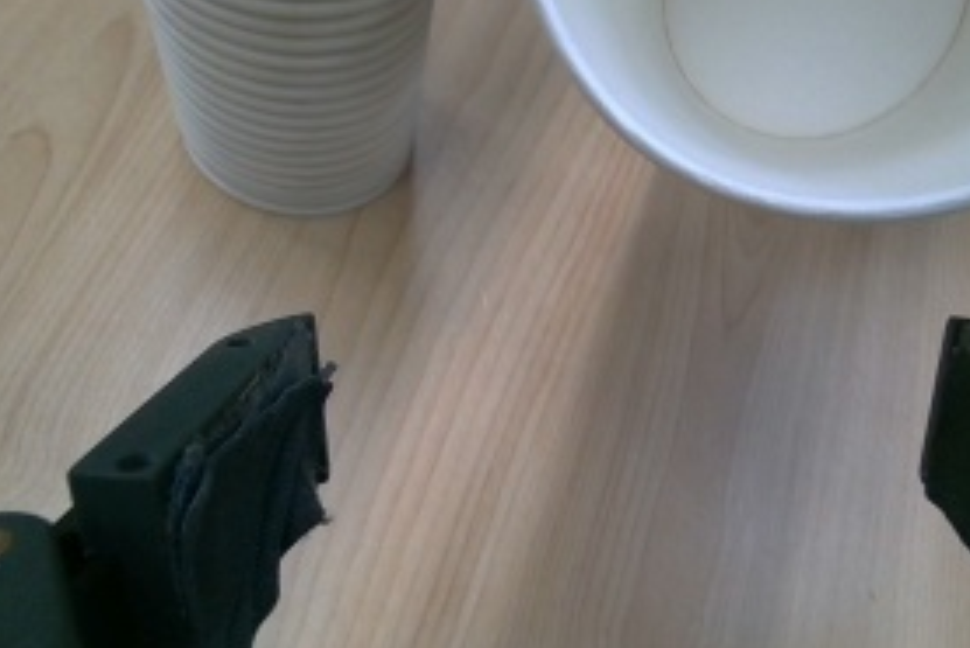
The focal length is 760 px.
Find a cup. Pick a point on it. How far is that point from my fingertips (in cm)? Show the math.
Where the fingertips would meet: at (617, 360), depth ≈ 11.2 cm
Cup: at (288, 5), depth ≈ 16.2 cm
Ahead = object depth - fingertip depth = 16.2 - 11.2 = 5.0 cm
Right of the fingertips ≈ -6.6 cm
Down from the fingertips ≈ -7.5 cm
Straight-line distance = √(ahead² + right² + down²) = √(5.0² + (-6.6)² + (-7.5)²) = 11.2 cm
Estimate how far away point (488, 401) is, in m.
0.225
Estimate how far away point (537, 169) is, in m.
0.262
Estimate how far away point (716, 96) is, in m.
0.145
